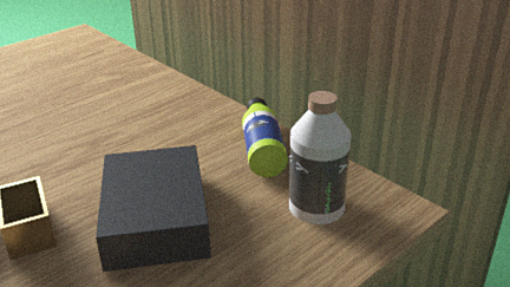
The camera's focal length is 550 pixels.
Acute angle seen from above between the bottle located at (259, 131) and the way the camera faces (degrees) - 5 degrees
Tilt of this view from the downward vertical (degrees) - 57 degrees
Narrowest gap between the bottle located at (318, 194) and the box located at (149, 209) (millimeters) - 102 mm
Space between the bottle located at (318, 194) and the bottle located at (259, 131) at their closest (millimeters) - 36 mm
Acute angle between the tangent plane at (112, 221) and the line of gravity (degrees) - 90 degrees
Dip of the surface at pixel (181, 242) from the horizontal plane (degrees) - 90 degrees
